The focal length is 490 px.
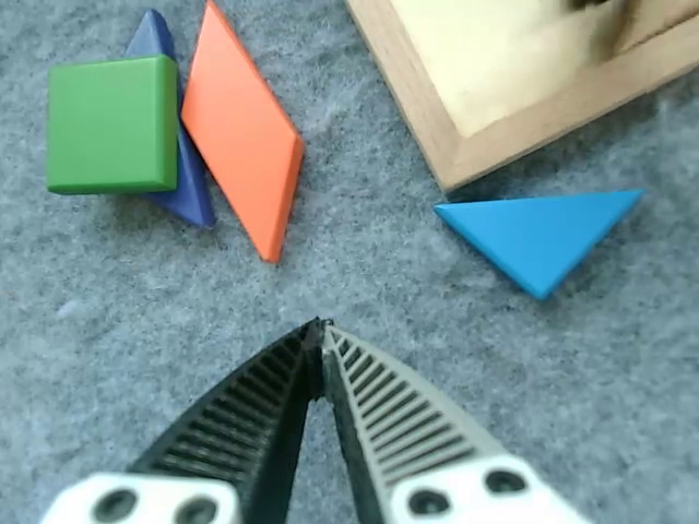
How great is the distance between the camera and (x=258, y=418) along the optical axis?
0.299 feet

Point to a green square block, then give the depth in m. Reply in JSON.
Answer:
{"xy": [109, 123], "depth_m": 0.128}

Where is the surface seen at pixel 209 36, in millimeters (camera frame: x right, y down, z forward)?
(-38, -61, 133)

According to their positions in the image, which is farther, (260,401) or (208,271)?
(208,271)

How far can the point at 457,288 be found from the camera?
12.4 cm

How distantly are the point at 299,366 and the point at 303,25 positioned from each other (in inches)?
3.62

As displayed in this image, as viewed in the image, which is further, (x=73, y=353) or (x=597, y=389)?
(x=73, y=353)

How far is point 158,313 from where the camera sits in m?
0.140

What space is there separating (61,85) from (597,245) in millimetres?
143

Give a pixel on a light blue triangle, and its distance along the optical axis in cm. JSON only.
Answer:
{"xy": [541, 229], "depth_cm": 11.3}

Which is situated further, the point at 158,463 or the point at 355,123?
the point at 355,123

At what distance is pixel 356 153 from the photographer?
0.131 metres

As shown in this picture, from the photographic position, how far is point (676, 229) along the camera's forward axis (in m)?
0.115

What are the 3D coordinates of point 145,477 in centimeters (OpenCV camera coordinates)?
(-3.1, 3.3, 7.5)

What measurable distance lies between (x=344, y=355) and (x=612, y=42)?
97 millimetres

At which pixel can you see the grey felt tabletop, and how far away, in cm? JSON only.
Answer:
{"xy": [89, 329], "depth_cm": 14.4}

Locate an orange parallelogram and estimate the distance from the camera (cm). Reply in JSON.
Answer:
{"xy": [240, 130], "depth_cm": 12.9}

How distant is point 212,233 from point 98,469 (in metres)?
0.075

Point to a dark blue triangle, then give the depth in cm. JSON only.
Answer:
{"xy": [186, 186], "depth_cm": 13.2}

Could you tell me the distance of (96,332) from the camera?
14.3 centimetres

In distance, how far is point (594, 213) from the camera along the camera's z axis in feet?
0.365

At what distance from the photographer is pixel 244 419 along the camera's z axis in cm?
9.1
